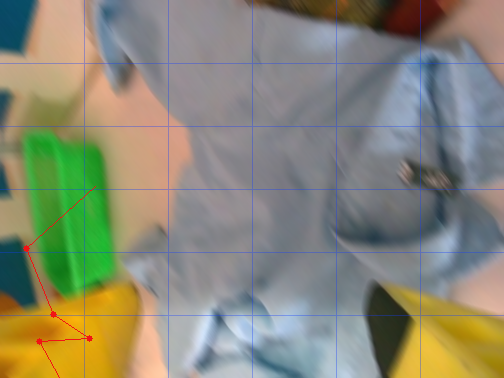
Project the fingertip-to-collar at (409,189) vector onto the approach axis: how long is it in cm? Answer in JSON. {"result_cm": 14.1}
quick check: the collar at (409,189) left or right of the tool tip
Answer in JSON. {"result": "right"}
